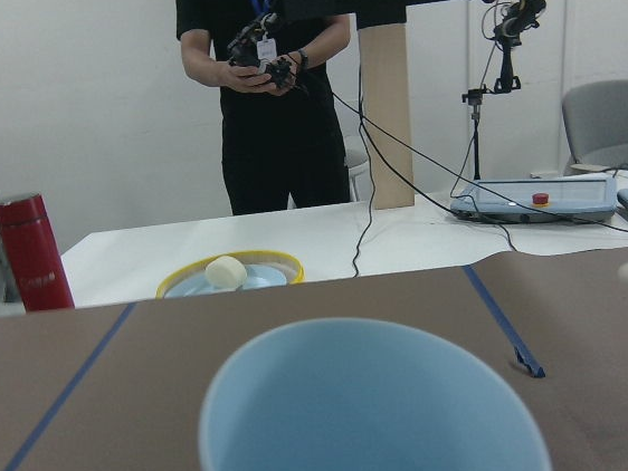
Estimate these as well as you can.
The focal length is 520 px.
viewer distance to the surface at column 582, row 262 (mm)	574
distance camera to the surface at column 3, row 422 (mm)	431
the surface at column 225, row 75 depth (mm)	1349
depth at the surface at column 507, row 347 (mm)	439
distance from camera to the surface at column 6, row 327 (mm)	610
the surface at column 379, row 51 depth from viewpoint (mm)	1100
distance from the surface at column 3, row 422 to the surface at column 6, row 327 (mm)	212
